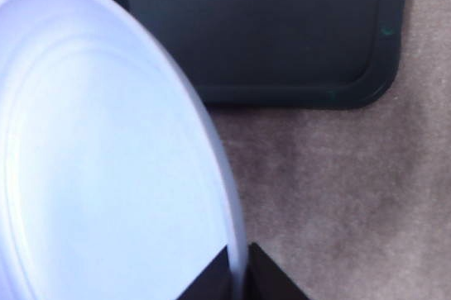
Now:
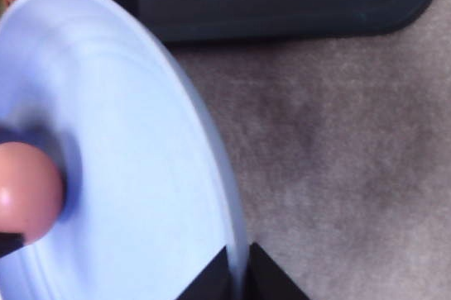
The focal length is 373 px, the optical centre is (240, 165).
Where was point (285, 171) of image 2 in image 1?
[260, 228]
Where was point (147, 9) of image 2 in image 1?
hidden
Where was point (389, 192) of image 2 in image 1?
[356, 253]
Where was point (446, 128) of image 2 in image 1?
[405, 197]
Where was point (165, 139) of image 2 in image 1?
[148, 203]
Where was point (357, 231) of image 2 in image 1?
[327, 290]
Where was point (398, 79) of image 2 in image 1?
[363, 150]
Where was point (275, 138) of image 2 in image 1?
[252, 196]
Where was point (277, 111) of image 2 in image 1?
[254, 172]
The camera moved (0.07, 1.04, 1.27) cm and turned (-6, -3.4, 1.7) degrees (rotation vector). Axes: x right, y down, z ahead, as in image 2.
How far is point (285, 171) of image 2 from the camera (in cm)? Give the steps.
In image 1: (260, 228)
Lens distortion: small
Corrected for the turn = (260, 228) rotated by (6, 3.4, -1.7) degrees = (283, 188)
Disparity in y = 188 - 171 = 17 px
Pixels from centre = 188 - 165 = 23 px
Depth = (focal length * move down - pixels from centre * move ahead) / disparity = (373 * 1.04 - 23 * 1.27) / 17 = (387.92 - 29.21) / 17 = 358.71 / 17 = 21.1 cm
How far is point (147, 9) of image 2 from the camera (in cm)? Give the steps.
In image 1: hidden, so can't triangulate
Depth ≈ 27.2 cm
